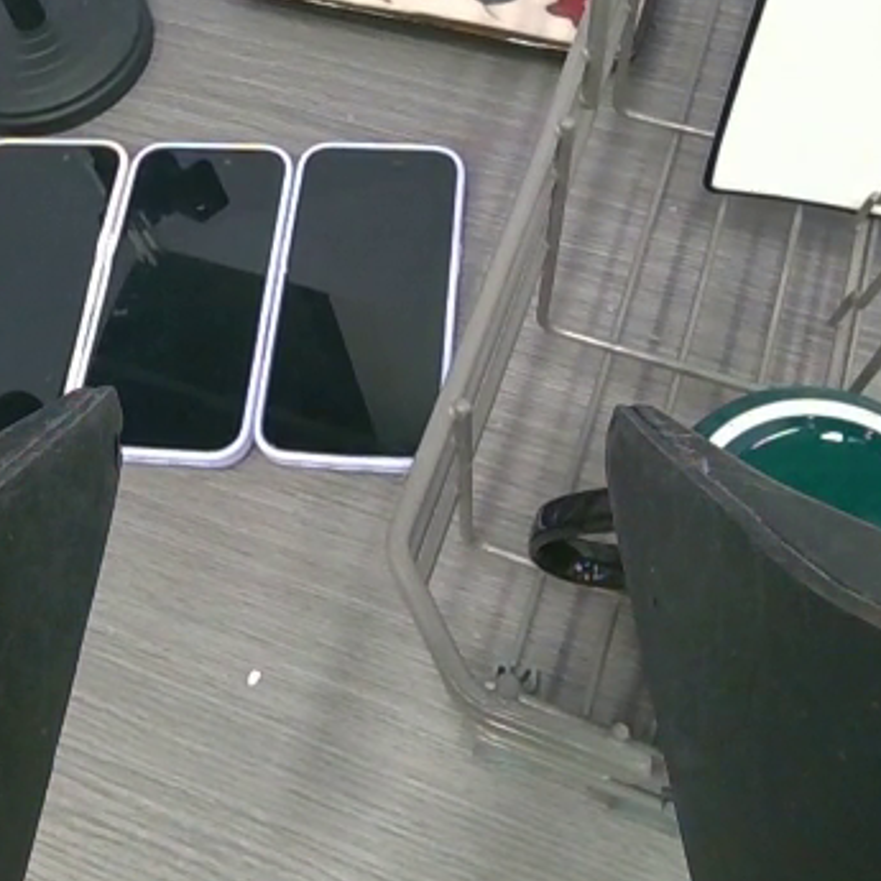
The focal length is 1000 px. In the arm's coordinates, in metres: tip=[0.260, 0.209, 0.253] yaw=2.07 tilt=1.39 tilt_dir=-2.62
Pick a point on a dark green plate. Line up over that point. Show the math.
Dark green plate: pixel (841, 448)
Going straight down, the gripper lands at: (400, 578)
Gap right in the picture ≈ 0.111 m
Gap up in the picture ≈ 0.037 m
Picture right, in the arm's axes = (cos(yaw), sin(yaw)) = (cos(2.07), sin(2.07)) = (-0.479, 0.878)
Picture up, in the arm's axes = (-sin(yaw), cos(yaw)) = (-0.878, -0.479)
Move = gap right · picture right + gap up · picture up = 0.111 · (-0.479, 0.878) + 0.037 · (-0.878, -0.479) = (-0.086, 0.080) m
New position = tip + move = (0.260, 0.209) + (-0.086, 0.080) = (0.174, 0.289) m
Distance to move = √((-0.086)² + 0.080²) = 0.117 m
Lined up already (within 0.02 m)? 0.117 ≥ 0.02, so no
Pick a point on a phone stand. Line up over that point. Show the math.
Phone stand: pixel (42, 39)
Going straight down, the gripper lands at: (400, 578)
Gap right in the picture ≈ -0.182 m
Gap up in the picture ≈ 0.294 m
Picture right, in the arm's axes = (cos(yaw), sin(yaw)) = (cos(2.07), sin(2.07)) = (-0.479, 0.878)
Picture up, in the arm's axes = (-sin(yaw), cos(yaw)) = (-0.878, -0.479)
Move = gap right · picture right + gap up · picture up = -0.182 · (-0.479, 0.878) + 0.294 · (-0.878, -0.479) = (-0.171, -0.301) m
New position = tip + move = (0.260, 0.209) + (-0.171, -0.301) = (0.089, -0.092) m
Distance to move = √((-0.171)² + (-0.301)²) = 0.346 m
Lined up already (within 0.02 m)? 0.346 ≥ 0.02, so no
